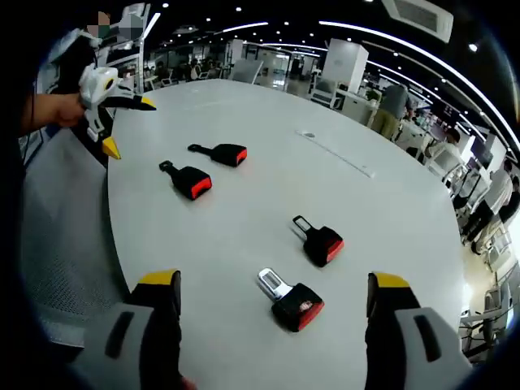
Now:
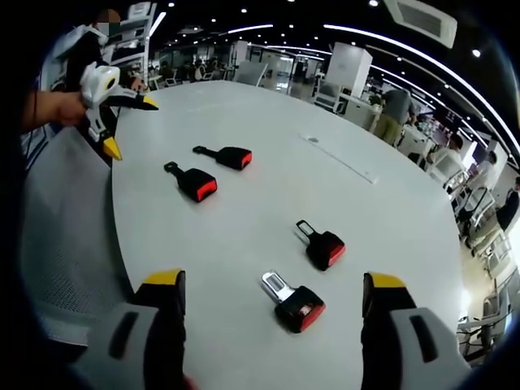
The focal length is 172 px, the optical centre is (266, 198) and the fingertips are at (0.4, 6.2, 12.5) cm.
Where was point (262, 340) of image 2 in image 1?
[259, 338]
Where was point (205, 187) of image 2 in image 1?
[200, 184]
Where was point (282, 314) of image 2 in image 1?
[279, 312]
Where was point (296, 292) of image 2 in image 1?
[293, 289]
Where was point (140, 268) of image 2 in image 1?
[136, 267]
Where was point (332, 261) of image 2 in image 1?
[330, 257]
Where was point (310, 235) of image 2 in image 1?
[307, 230]
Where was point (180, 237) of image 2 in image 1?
[175, 235]
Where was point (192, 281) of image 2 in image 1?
[188, 280]
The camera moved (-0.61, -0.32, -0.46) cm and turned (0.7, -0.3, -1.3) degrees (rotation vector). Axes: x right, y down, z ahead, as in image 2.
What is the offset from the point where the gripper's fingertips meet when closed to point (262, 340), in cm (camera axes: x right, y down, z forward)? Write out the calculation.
Same point in image 1: (259, 338)
Lens distortion: too large to triangulate
Depth by eye ≈ 15.4 cm
Right of the camera ≈ -0.5 cm
Down from the camera ≈ 16.9 cm
From the fingertips = (right, down, depth) − fingertips = (-0.5, 16.9, 15.4) − (0.4, 6.2, 12.5) = (-0.9, 10.7, 2.9) cm
Between the fingers? no
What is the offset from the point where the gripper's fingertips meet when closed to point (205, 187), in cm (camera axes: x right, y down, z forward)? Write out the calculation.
Same point in image 1: (200, 184)
Lens distortion: small
Without the rotation = (200, 184) rotated by (-0.7, 0.3, 1.3) degrees = (201, 185)
Parallax in x = 201 − 205 = -4 px, too small to triangulate
Depth by eye ≈ 28.6 cm
Right of the camera ≈ -10.4 cm
Down from the camera ≈ -2.0 cm
From the fingertips = (right, down, depth) − fingertips = (-10.4, -2.0, 28.6) − (0.4, 6.2, 12.5) = (-10.8, -8.2, 16.1) cm
Between the fingers? no
